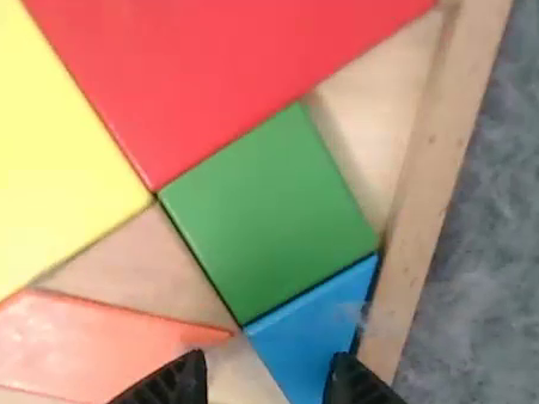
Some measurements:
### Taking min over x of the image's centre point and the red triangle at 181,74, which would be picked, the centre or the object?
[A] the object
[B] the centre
[A] the object

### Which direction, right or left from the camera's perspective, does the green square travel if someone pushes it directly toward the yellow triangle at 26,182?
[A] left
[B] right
[A] left

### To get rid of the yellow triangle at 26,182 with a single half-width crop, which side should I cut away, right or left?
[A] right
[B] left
[B] left

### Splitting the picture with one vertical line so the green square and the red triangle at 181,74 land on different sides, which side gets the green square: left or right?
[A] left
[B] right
[B] right

